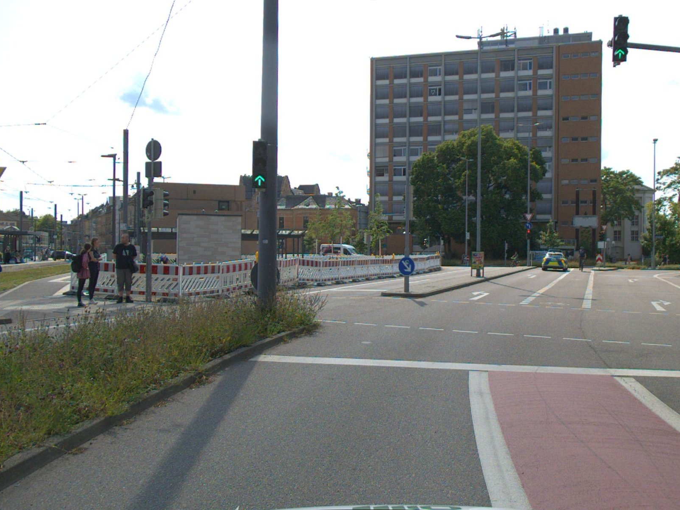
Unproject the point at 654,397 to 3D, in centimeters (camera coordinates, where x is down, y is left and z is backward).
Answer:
(149, -346, -743)

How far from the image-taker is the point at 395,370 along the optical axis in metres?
8.72

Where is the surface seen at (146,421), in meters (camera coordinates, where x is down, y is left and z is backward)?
(1.36, 1.66, -5.98)

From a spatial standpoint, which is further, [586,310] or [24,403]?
[586,310]

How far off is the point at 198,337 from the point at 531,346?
18.1 feet

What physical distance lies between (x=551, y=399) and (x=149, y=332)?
14.6 feet

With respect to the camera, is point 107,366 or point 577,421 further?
point 107,366

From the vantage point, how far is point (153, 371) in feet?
22.0

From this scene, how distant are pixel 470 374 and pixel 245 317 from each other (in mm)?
3339

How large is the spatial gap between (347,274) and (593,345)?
22.0m

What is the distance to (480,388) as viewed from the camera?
775cm

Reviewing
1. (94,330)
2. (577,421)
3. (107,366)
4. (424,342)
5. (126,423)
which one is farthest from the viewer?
(424,342)

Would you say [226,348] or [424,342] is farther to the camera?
[424,342]

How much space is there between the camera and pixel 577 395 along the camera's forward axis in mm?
7495

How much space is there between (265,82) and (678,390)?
8367 mm

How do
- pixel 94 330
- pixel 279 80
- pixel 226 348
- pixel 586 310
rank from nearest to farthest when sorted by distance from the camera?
1. pixel 94 330
2. pixel 226 348
3. pixel 279 80
4. pixel 586 310

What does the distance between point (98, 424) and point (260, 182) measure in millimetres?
7167

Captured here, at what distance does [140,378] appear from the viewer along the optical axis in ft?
21.9

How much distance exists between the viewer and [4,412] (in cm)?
493

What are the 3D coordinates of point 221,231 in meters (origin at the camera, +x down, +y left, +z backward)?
(-0.97, 5.25, -30.58)

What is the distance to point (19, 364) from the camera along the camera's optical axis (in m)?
6.44

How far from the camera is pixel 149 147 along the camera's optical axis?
20538mm

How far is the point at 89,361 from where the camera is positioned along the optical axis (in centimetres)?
717
